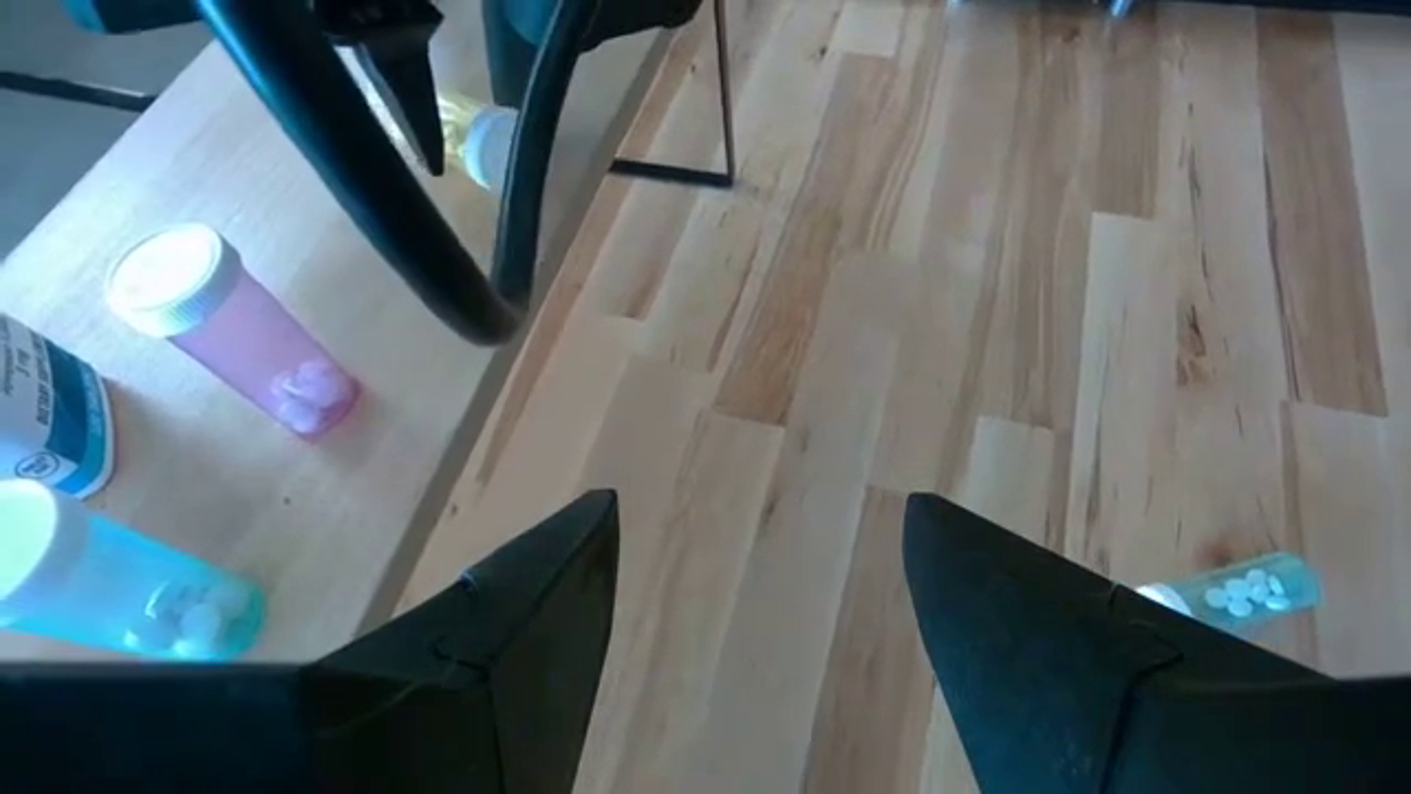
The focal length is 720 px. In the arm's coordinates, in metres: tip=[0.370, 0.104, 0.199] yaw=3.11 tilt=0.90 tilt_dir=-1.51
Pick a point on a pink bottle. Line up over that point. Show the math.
Pink bottle: at (184, 290)
Spot straight below the gripper: (796, 720)
Offset right in the picture ≈ -0.125 m
Offset up in the picture ≈ 0.059 m
Picture right, in the arm's axes = (cos(yaw), sin(yaw)) = (cos(3.11), sin(3.11)) = (-1.000, 0.032)
Picture up, in the arm's axes = (-sin(yaw), cos(yaw)) = (-0.032, -1.000)
Move = offset right × picture right + offset up × picture up = -0.125 × (-1.000, 0.032) + 0.059 × (-0.032, -1.000) = (0.123, -0.063) m
Target = tip + move = (0.370, 0.104) + (0.123, -0.063) = (0.493, 0.041) m
Length of the move = √(0.123² + (-0.063)²) = 0.138 m
Lined up to begin with (within 0.02 m)? 0.138 ≥ 0.02, so no
